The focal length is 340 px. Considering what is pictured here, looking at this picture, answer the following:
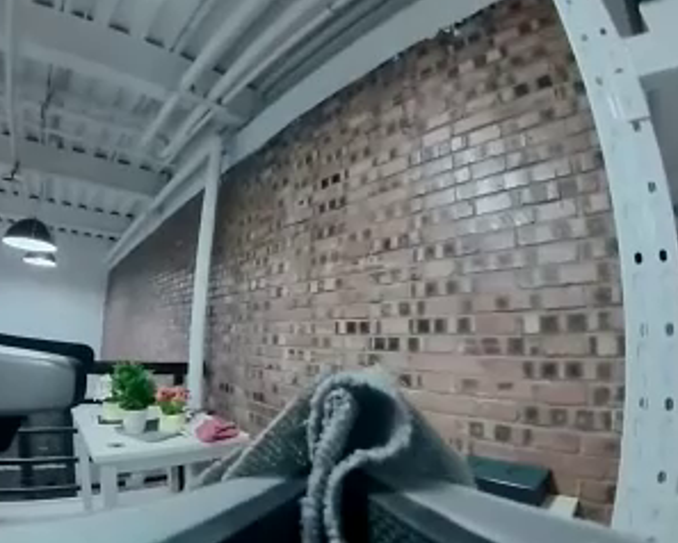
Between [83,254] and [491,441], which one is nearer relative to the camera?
[491,441]

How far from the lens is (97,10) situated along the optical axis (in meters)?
1.583

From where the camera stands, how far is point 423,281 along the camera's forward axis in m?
1.130

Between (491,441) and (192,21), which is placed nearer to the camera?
(491,441)

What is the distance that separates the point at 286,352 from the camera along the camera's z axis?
62.78 inches

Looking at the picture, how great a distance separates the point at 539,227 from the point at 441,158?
0.432 m

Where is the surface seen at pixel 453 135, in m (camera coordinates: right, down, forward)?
(0.395, -0.475, 1.136)

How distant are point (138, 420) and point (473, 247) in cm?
136.3

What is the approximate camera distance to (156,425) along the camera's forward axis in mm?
1210

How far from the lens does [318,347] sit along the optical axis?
1.435 metres

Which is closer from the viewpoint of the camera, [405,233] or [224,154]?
[405,233]

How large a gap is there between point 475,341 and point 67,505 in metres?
2.631

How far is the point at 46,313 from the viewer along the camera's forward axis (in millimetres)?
3864

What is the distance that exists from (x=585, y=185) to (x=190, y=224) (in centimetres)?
284.1

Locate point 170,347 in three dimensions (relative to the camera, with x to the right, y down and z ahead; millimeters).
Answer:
(-1488, 662, 2804)

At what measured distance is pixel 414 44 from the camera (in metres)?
1.326

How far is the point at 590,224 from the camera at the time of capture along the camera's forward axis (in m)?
0.786

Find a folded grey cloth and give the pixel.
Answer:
(323, 457)
